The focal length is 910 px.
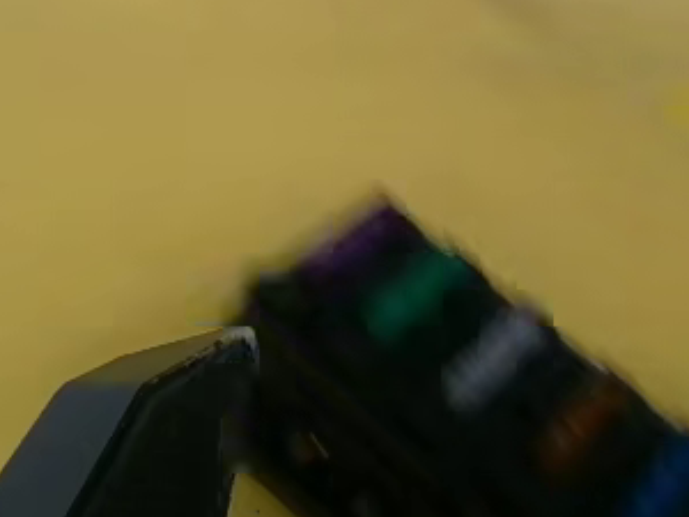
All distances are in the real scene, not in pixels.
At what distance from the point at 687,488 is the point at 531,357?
3.1cm

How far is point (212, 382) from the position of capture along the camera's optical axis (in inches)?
3.51

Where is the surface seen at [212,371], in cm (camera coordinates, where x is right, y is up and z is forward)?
(-1.2, -1.1, 8.9)

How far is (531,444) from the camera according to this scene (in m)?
0.131

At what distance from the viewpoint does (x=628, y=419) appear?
0.137m

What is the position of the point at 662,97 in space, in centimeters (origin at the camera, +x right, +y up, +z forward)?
(8.6, 4.4, 23.5)

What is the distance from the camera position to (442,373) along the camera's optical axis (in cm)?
13.7

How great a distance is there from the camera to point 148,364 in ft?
0.282

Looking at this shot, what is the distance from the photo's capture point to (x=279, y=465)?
14.7cm

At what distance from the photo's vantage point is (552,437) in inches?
5.23

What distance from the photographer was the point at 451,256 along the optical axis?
15.4 cm

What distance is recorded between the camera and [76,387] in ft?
0.257

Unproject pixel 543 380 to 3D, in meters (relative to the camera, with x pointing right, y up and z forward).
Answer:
(0.031, -0.019, 0.139)
